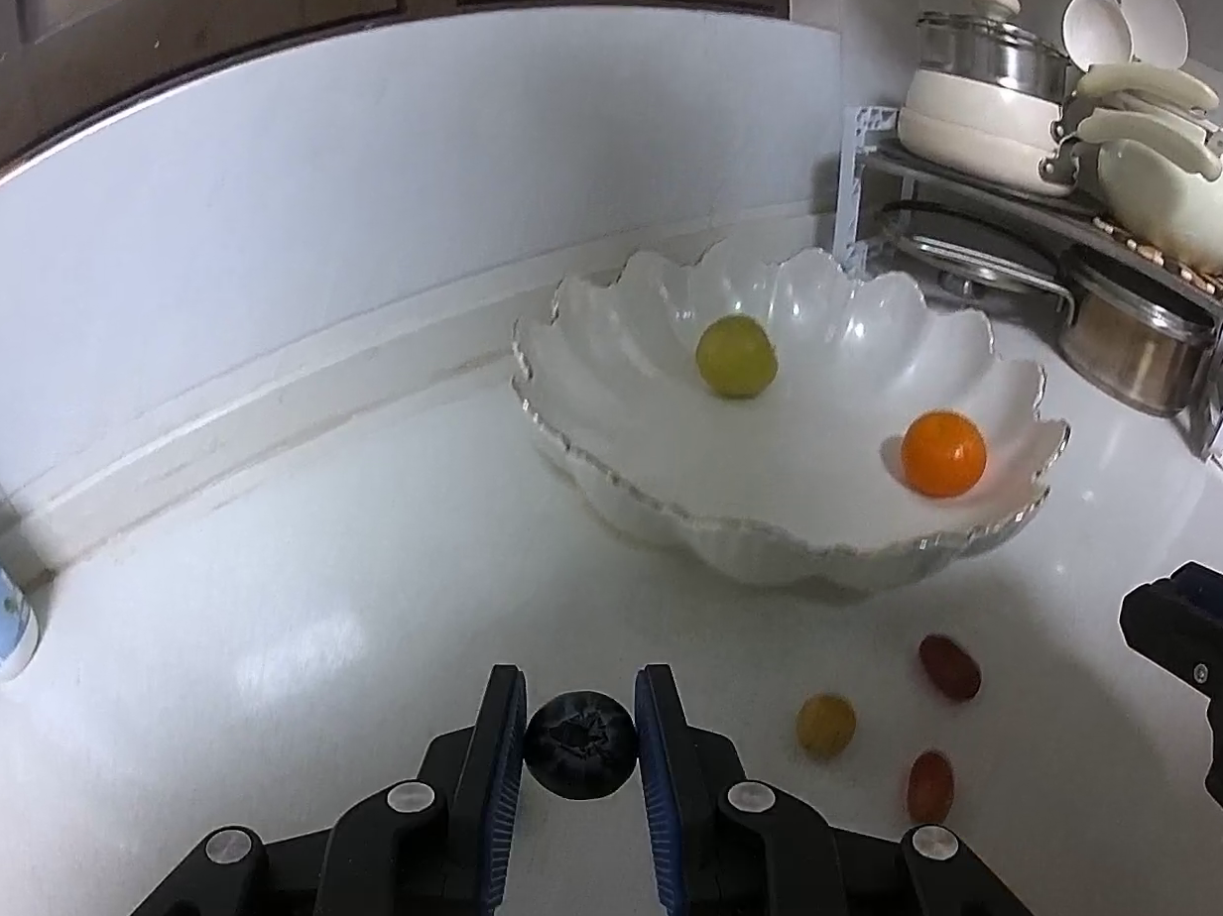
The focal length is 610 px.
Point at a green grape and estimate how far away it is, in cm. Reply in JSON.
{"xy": [737, 362], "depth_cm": 32.5}
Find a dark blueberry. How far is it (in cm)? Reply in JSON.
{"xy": [583, 733], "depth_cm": 11.1}
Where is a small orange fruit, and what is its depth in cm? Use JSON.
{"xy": [941, 447], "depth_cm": 25.5}
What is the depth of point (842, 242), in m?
0.477
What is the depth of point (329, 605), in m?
0.270
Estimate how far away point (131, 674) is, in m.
0.244
